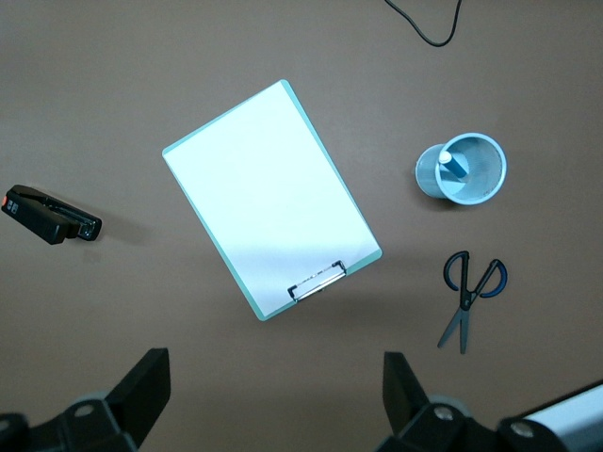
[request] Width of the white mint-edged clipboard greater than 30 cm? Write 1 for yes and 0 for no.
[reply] 0
